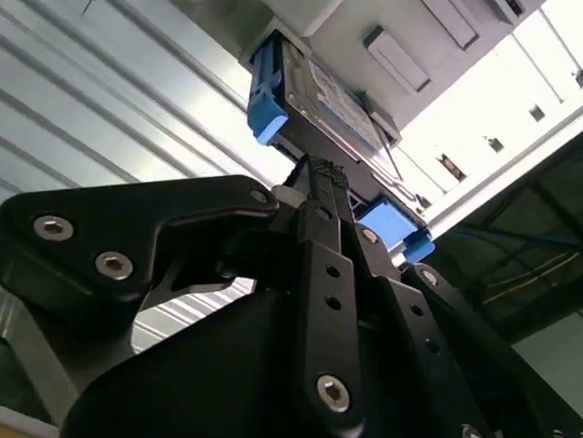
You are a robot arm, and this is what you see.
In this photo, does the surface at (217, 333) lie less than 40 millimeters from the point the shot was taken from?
No.
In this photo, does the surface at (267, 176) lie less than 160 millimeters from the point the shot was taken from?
No.
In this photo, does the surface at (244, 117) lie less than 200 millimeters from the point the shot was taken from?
No.
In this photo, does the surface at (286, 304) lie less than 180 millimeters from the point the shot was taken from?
Yes.
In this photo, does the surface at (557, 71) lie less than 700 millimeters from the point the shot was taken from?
Yes.
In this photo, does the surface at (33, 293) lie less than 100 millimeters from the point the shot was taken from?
Yes.
